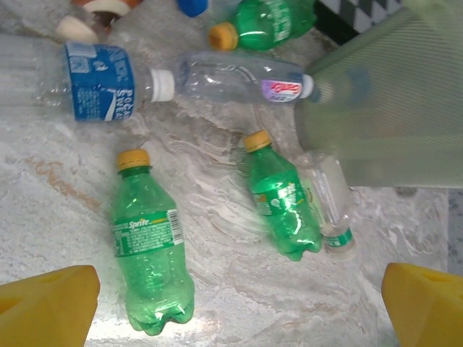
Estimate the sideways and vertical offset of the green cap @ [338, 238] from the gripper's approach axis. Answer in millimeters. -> Right: 139 mm; down: 177 mm.
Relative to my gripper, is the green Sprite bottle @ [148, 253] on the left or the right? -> Left.
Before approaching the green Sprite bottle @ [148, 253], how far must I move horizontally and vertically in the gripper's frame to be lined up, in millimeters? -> Left: 74 mm; down: 89 mm.
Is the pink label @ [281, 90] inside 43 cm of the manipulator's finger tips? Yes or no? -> Yes.
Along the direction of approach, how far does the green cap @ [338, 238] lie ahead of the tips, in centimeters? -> 24.6 cm.
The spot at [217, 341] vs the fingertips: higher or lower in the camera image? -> Lower.
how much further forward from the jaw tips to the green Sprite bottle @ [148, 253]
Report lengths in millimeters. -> 114 mm.
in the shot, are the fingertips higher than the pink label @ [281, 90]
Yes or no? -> No.
